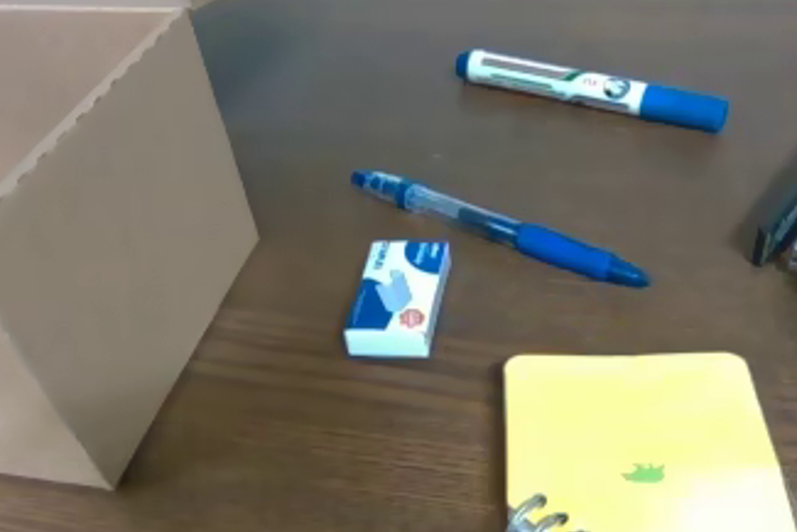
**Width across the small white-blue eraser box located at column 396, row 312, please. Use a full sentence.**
Width-wise, the small white-blue eraser box located at column 396, row 312 comes in at 3.1 centimetres.

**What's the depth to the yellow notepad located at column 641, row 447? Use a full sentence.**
The estimated depth of the yellow notepad located at column 641, row 447 from the camera is 24.5 centimetres.

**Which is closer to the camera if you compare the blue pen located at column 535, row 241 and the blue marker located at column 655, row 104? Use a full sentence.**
Weighing the blue pen located at column 535, row 241 against the blue marker located at column 655, row 104 for camera distance, the nearer is the blue pen.

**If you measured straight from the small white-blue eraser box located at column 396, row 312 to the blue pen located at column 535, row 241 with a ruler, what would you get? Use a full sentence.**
From the small white-blue eraser box located at column 396, row 312 to the blue pen located at column 535, row 241 it is 6.8 centimetres.

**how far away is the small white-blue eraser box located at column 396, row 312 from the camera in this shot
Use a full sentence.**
The camera is separated from the small white-blue eraser box located at column 396, row 312 by 29.0 centimetres.

